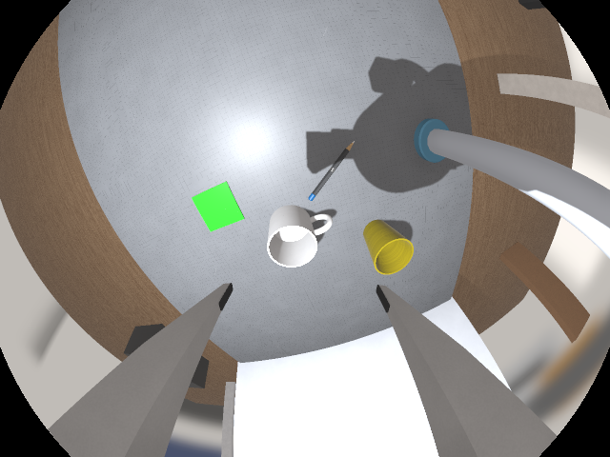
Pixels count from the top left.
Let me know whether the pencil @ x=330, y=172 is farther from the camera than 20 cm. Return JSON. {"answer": true}
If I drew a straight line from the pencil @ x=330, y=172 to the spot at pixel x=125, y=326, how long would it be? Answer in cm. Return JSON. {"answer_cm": 280.7}
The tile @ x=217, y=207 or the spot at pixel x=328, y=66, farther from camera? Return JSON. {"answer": "tile @ x=217, y=207"}
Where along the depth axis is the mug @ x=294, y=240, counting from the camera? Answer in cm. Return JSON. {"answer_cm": 41.0}
